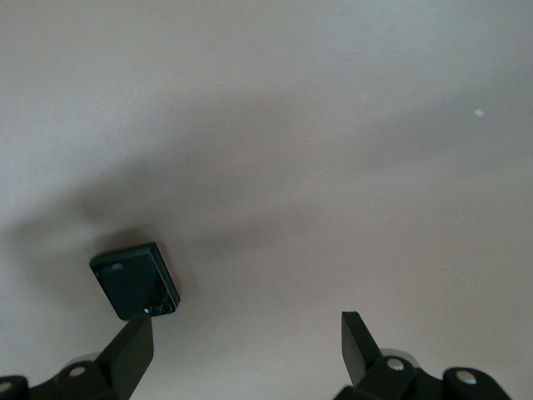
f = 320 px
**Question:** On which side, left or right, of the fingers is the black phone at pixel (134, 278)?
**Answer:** left

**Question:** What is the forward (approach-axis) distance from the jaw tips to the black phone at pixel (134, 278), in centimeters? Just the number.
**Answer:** 16.5

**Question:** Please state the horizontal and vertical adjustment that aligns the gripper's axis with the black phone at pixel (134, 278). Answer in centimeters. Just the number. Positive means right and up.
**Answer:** (-12.6, -3.9)

